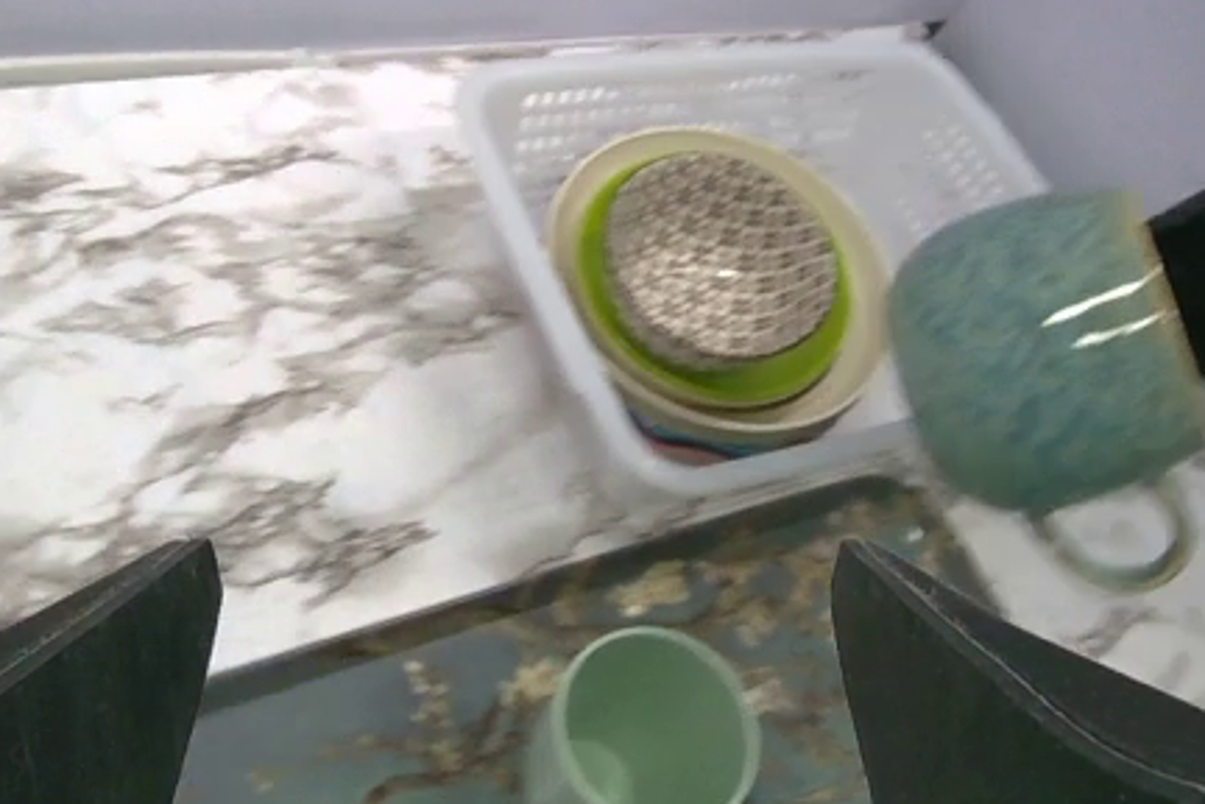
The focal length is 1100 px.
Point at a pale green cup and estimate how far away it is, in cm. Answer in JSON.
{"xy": [648, 738], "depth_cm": 47.2}
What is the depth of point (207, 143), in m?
0.631
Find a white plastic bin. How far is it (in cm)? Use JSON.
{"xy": [871, 107], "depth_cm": 71.5}
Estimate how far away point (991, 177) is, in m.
0.677
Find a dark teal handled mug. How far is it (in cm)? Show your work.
Location: (1044, 358)
Opposite edges: (928, 446), (1192, 357)
Size in the image = √((1192 − 928)² + (446 − 357)²) = 279 px
Actual size ≈ 8.3 cm
Depth = focal length × actual size / size in the image = 1100 × 8.3 / 279 = 32.7 cm
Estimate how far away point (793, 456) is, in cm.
50.0
